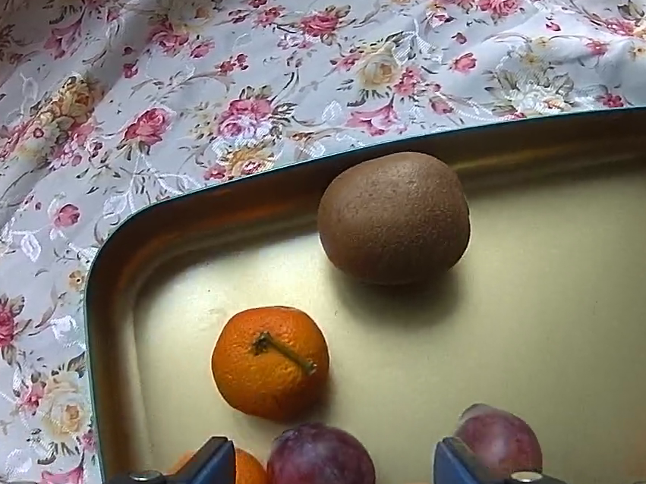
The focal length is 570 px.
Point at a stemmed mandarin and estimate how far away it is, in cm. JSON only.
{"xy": [269, 362], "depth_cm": 19.5}
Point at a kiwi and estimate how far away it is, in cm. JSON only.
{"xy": [393, 218], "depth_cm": 20.1}
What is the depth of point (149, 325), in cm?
23.5
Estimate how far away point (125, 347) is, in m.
0.229
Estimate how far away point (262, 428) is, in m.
0.220
